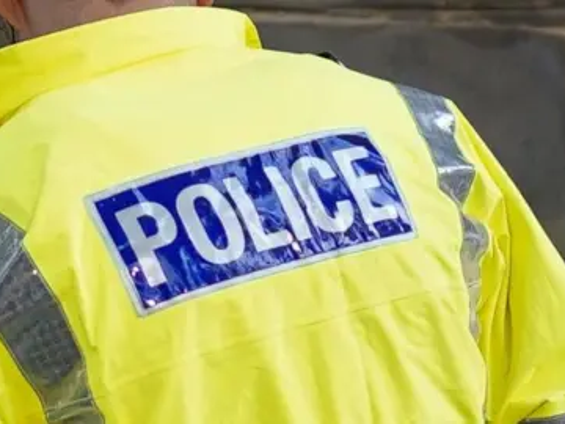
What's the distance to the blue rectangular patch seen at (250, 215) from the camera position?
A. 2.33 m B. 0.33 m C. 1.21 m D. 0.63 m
A.
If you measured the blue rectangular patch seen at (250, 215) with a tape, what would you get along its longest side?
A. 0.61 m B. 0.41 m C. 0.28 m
C.
